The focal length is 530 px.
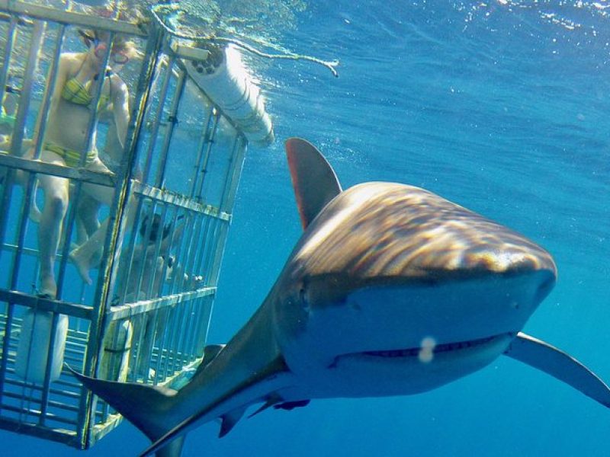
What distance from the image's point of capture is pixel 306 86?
46.4 ft

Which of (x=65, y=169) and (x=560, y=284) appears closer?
(x=65, y=169)

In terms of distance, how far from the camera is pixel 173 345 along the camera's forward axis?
5.96 m

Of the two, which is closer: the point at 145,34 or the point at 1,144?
the point at 145,34

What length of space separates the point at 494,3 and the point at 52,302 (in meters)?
8.25

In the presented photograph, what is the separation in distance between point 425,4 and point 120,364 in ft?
25.8

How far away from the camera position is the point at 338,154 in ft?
67.4

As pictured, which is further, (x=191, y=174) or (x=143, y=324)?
(x=191, y=174)

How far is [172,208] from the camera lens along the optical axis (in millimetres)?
5238

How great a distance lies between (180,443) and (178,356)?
3070 mm

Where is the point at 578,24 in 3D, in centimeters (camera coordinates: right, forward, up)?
(472, 912, 352)

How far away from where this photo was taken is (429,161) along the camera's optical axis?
18250 mm

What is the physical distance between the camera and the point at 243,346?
311 cm

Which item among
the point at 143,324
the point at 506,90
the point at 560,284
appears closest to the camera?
the point at 143,324

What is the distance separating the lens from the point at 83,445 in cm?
418

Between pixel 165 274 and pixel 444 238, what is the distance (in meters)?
3.85

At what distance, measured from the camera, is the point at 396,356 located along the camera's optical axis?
7.06ft

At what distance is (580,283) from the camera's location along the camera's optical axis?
1420 inches

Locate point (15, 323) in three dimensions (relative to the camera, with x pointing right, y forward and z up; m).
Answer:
(-3.95, 7.21, -1.30)

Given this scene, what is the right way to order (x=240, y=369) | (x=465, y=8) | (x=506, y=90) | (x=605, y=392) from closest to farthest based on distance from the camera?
(x=240, y=369)
(x=605, y=392)
(x=465, y=8)
(x=506, y=90)

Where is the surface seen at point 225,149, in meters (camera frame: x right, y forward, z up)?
(-1.26, 8.37, 1.25)

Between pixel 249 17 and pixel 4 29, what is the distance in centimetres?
527

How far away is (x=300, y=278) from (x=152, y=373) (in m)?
4.31
